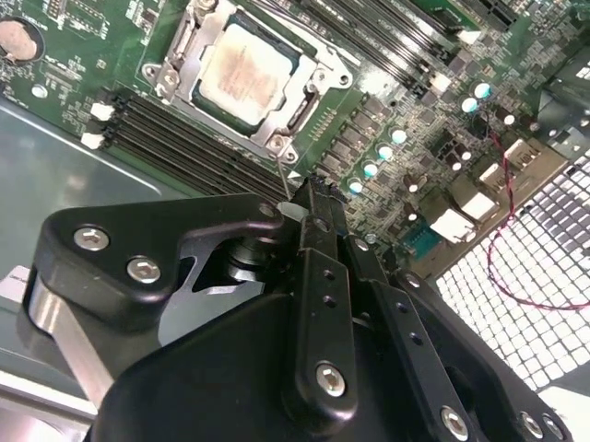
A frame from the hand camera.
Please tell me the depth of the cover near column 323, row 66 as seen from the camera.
About 7.7 inches.
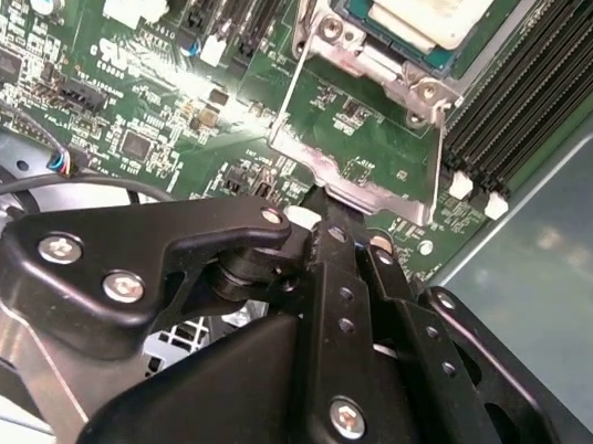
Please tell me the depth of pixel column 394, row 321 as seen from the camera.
About 3.9 inches.
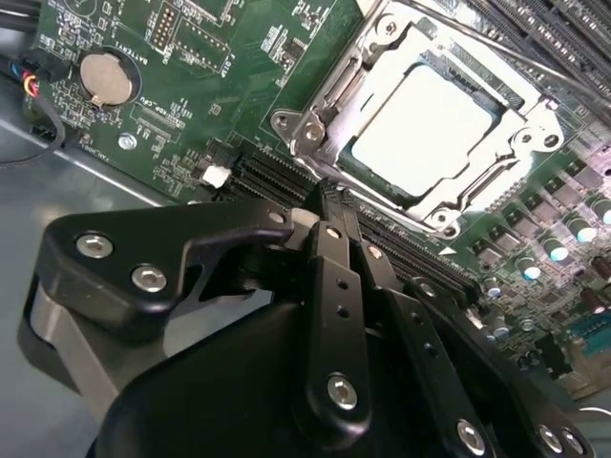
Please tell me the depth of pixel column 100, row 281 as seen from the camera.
About 2.5 inches.
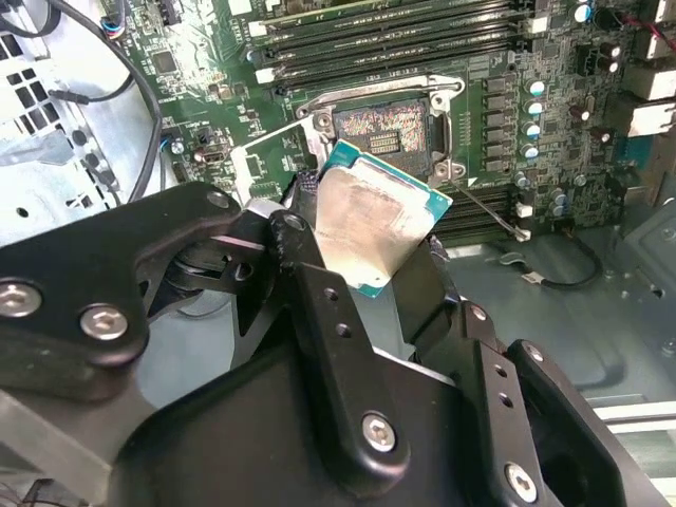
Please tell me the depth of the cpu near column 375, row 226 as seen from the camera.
About 5.7 inches.
